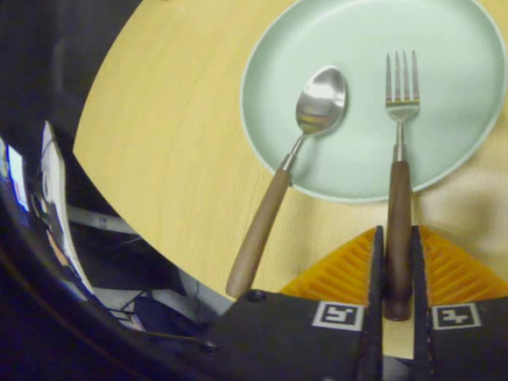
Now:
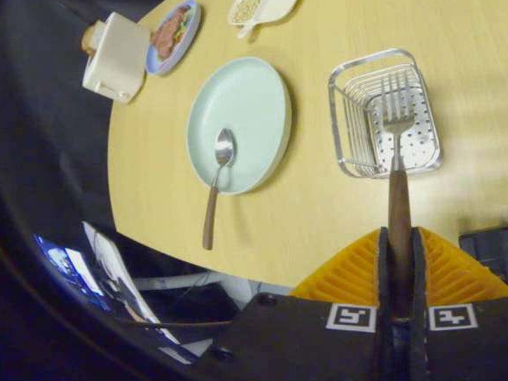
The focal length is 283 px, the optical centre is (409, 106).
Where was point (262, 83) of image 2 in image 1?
[437, 21]
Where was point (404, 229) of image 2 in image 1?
on the gripper
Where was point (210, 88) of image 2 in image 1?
[325, 0]
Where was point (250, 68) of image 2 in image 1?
out of view
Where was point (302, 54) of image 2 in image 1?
[507, 8]
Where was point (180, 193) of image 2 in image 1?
[188, 146]
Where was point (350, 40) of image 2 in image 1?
out of view
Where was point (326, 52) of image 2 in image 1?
out of view
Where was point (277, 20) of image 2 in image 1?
out of view
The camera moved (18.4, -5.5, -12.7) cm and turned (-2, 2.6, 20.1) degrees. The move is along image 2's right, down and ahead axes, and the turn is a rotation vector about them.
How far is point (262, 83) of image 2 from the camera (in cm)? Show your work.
Same point in image 1: (437, 21)
Lens distortion: too large to triangulate
Estimated depth ≈ 35.1 cm
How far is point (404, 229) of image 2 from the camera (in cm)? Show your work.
Same point in image 1: it moves with the camera, so can't triangulate
Estimated depth ≈ 12.7 cm
